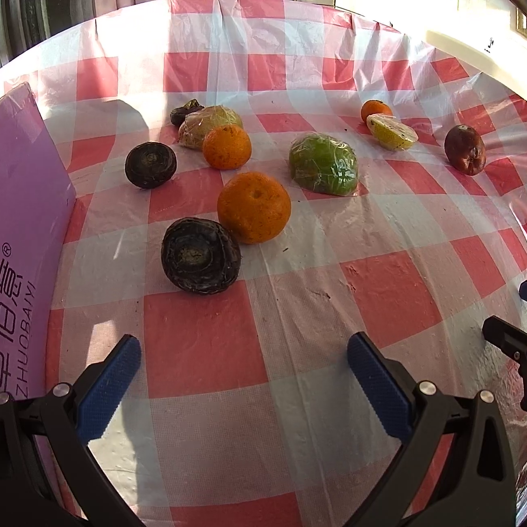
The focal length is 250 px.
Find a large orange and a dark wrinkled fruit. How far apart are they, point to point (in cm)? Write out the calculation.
Large orange: pixel (254, 207), depth ≈ 12.6 cm
Dark wrinkled fruit: pixel (200, 256), depth ≈ 11.7 cm
Offset across the image ≈ 3.6 cm
Depth offset = 12.6 - 11.7 = 0.9 cm
Distance = √(offset across the image² + depth offset²) = √(3.6² + 0.9²) = 3.7 cm
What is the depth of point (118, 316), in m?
0.12
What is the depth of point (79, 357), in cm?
10.7
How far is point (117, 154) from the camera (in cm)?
22.0
